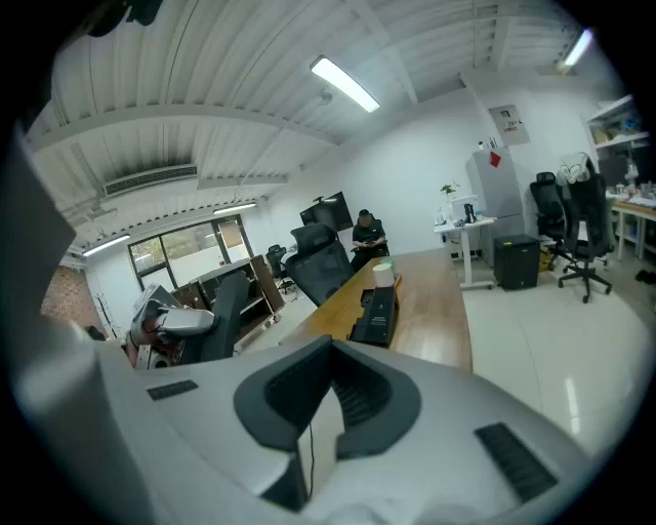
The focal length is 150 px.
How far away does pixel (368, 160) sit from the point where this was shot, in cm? 236.2 centimeters
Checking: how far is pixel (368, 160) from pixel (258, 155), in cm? 196.7 centimeters
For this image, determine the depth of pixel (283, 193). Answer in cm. 393.4 centimeters
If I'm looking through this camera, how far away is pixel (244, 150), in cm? 205.5 centimeters
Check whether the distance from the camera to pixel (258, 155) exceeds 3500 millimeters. No
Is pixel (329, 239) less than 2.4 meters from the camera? Yes
